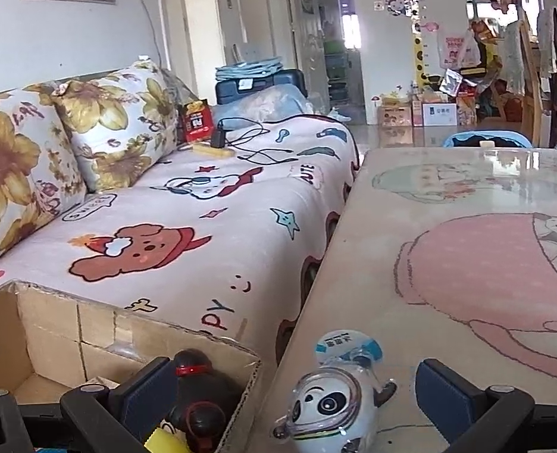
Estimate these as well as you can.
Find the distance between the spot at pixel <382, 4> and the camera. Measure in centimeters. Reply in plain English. From the lens, the spot at pixel <382, 4> is about 347.2 cm away.
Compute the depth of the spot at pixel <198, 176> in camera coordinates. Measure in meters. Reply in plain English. The spot at pixel <198, 176> has a depth from the camera of 1.213 m.
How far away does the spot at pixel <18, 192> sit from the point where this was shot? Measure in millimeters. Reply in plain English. The camera sees the spot at pixel <18, 192> at a depth of 772 mm.
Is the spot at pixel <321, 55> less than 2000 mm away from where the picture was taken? No
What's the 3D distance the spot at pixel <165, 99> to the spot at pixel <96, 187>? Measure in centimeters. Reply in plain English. The distance from the spot at pixel <165, 99> to the spot at pixel <96, 187> is 40.1 cm.
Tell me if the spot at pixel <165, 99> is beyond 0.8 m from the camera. Yes
